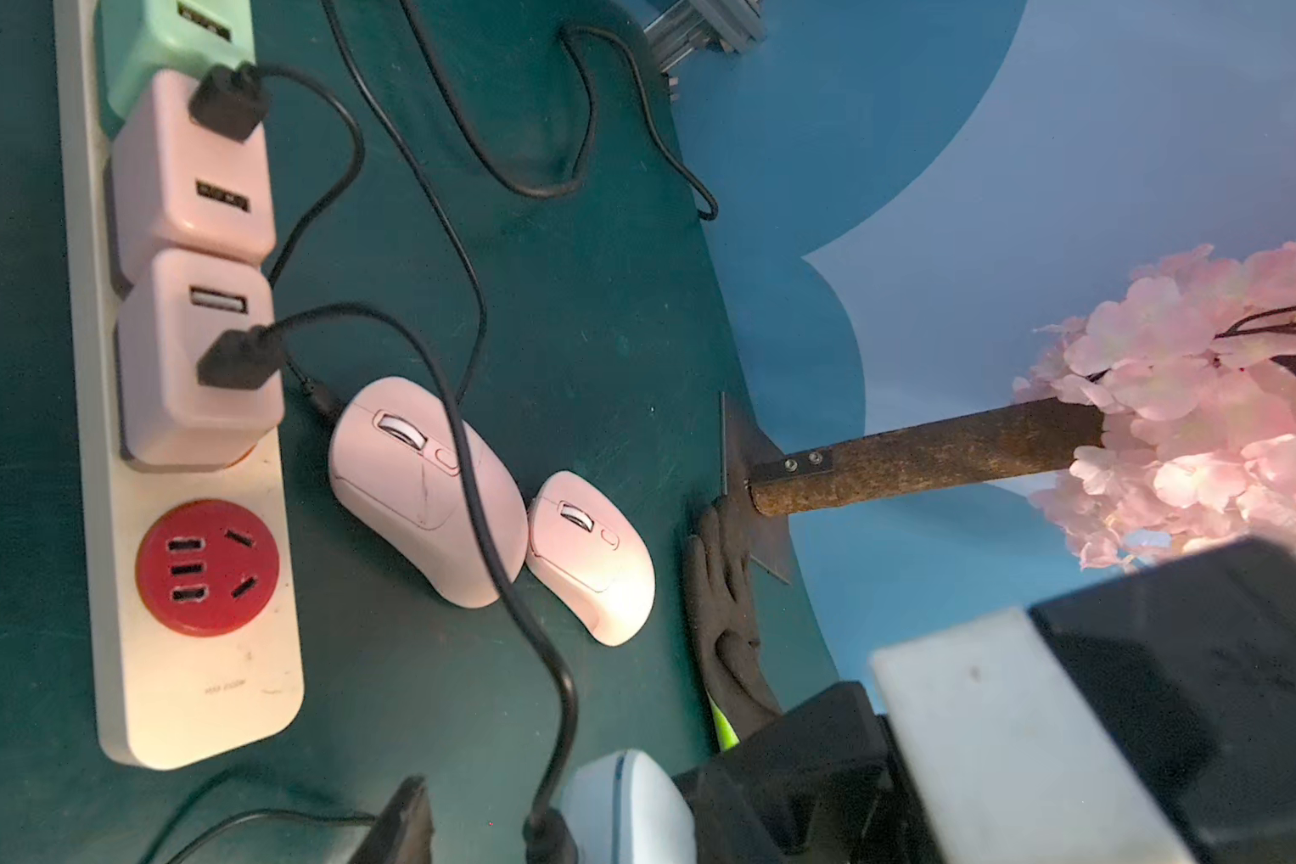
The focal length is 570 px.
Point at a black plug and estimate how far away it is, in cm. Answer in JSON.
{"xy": [232, 99], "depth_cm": 13.1}
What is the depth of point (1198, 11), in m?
0.414
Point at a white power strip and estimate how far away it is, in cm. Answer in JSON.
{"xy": [193, 697], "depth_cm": 15.6}
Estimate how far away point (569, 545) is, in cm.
28.9
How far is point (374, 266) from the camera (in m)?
0.259
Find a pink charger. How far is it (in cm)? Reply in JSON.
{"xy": [187, 176], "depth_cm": 13.1}
